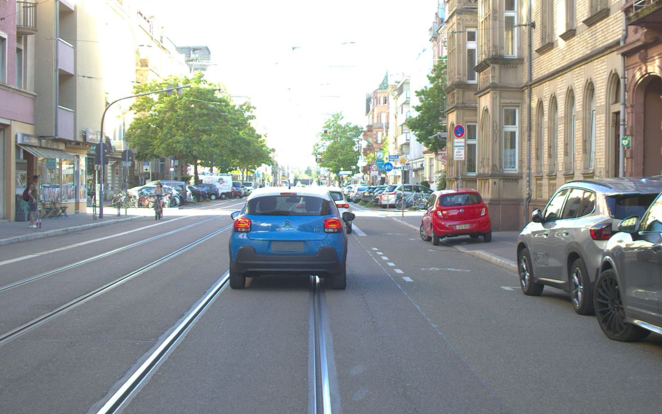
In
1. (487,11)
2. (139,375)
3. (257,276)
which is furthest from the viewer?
(487,11)

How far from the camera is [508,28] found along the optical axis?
3846 centimetres

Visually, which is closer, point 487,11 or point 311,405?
point 311,405

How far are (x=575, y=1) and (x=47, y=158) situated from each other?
24130 millimetres

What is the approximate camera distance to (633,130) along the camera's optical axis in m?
26.1

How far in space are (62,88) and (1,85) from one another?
265 inches

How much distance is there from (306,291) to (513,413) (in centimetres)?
910

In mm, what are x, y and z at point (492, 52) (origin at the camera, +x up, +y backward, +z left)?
(5205, -41290, -5492)

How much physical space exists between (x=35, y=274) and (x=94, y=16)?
3659cm

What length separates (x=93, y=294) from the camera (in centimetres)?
1676

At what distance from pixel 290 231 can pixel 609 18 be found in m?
14.6

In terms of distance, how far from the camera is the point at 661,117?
85.0ft

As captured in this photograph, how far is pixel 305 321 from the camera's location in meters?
13.5

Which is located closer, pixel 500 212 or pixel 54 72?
pixel 500 212

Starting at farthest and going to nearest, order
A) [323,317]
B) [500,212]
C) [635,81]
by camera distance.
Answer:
[500,212] → [635,81] → [323,317]

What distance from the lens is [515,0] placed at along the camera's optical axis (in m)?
38.7

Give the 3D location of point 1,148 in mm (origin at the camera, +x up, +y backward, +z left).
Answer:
(1987, -41732, 11367)

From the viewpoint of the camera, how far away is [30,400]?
28.1ft

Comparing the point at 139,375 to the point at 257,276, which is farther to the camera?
the point at 257,276

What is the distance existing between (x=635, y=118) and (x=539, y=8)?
1237 cm

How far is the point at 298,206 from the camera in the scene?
1695 centimetres

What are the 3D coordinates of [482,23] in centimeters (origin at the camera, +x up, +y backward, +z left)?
(719, -4789, -599)

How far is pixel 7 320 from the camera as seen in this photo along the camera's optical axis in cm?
1341
